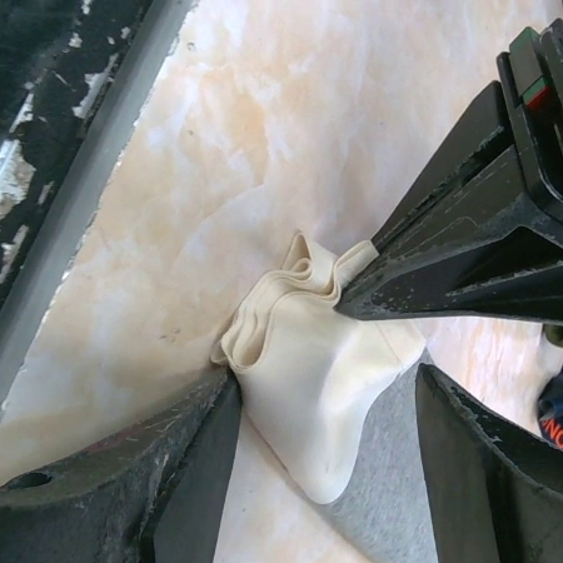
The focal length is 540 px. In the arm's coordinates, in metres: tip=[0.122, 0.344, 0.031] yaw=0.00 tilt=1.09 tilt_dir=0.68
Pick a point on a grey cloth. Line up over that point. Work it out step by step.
Grey cloth: at (380, 513)
Spot straight below the gripper: (297, 370)
Gap right in the picture ≈ 0.054 m
Gap up in the picture ≈ -0.081 m
Picture right, in the arm's axes = (cos(yaw), sin(yaw)) = (cos(0.00), sin(0.00)) = (1.000, 0.000)
Picture up, in the arm's axes = (-sin(yaw), cos(yaw)) = (0.000, 1.000)
Move = gap right × picture right + gap up × picture up = 0.054 × (1.000, 0.000) + (-0.081) × (0.000, 1.000) = (0.054, -0.081) m
Target = tip + move = (0.122, 0.344) + (0.054, -0.081) = (0.176, 0.263) m
Length of the move = √(0.054² + (-0.081)²) = 0.097 m
Lined up before the move (within 0.02 m)? 0.097 ≥ 0.02, so no
